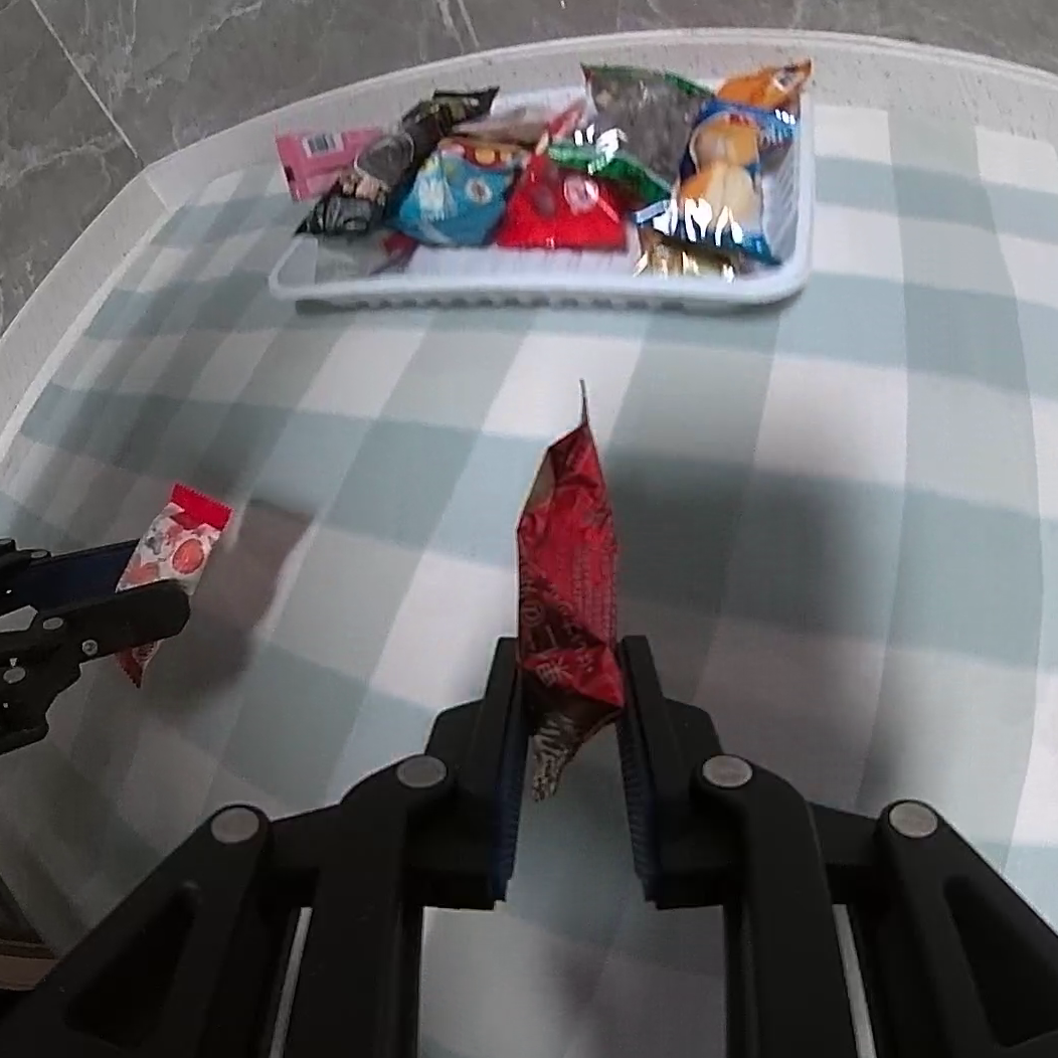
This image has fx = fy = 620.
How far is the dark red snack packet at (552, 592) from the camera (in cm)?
11.0
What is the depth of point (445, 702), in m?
0.187
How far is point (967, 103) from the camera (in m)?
0.245
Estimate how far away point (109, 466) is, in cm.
31.1
